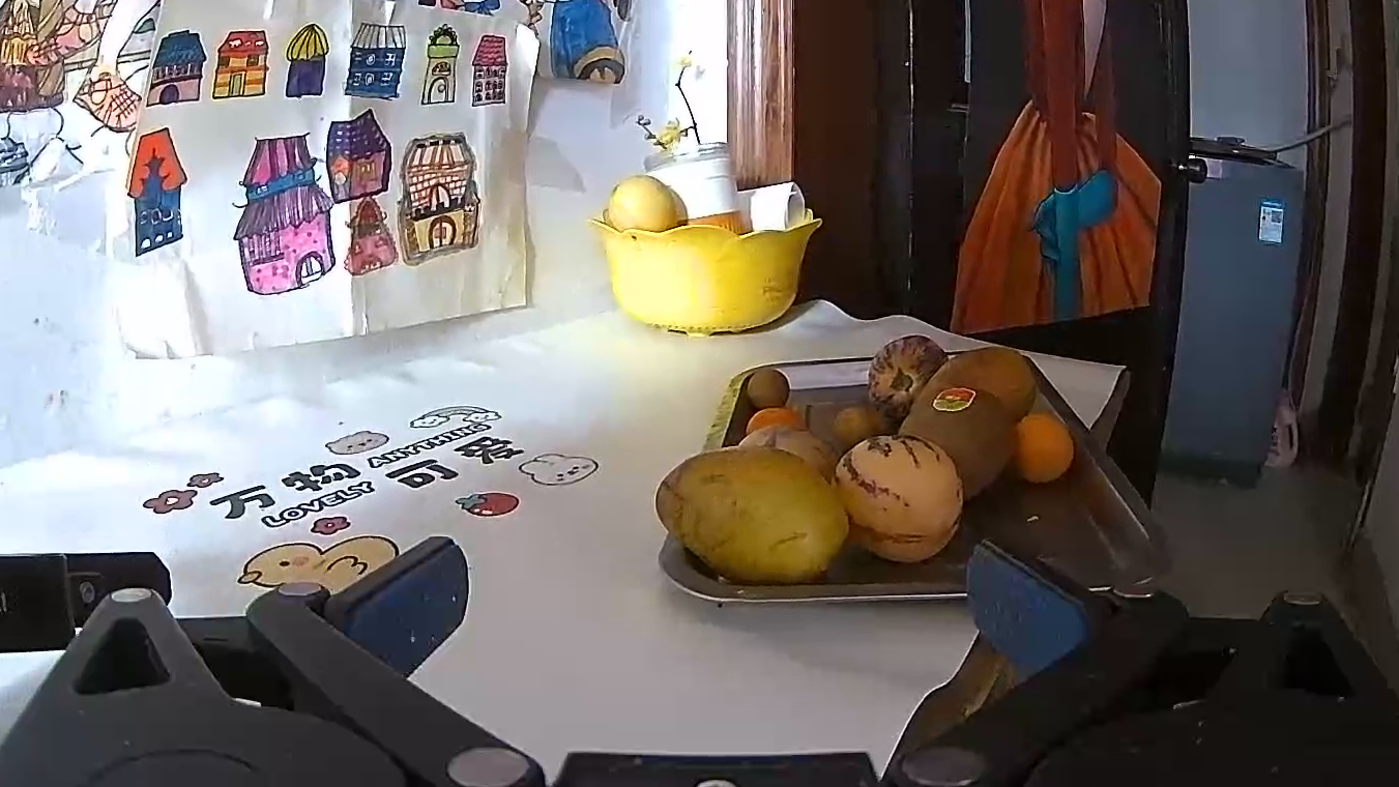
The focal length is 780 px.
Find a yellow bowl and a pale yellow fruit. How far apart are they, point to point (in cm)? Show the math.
Yellow bowl: at (694, 278), depth ≈ 69.1 cm
Pale yellow fruit: at (642, 203), depth ≈ 66.5 cm
Gap across the image ≈ 7.8 cm
Depth gap = 69.1 − 66.5 = 2.6 cm
Distance = √(gap across the image² + depth gap²) = √(7.8² + 2.6²) = 8.2 cm
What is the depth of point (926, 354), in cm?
46.9
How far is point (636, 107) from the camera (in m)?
0.795
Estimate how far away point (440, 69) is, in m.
0.581
